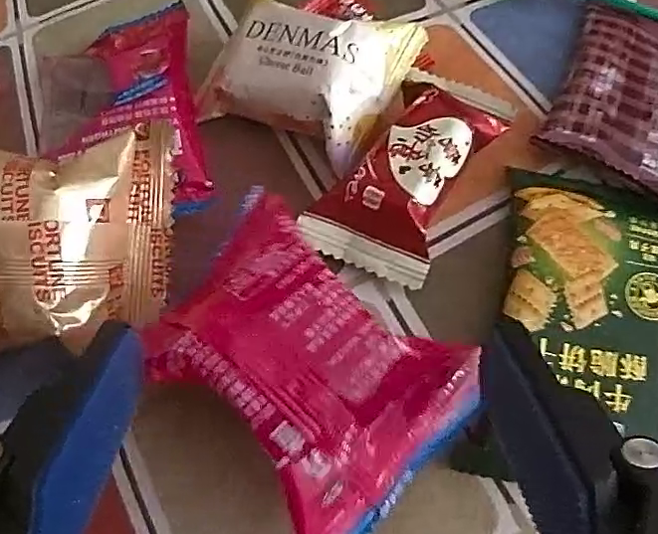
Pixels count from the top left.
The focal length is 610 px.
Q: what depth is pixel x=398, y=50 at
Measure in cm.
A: 17 centimeters
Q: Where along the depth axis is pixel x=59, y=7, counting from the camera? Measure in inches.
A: 8 inches
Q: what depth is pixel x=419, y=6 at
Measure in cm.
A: 21 centimeters
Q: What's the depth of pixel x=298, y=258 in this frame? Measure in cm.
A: 14 centimeters
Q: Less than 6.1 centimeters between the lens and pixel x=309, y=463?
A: no
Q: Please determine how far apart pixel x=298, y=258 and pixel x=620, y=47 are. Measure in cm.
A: 14 centimeters
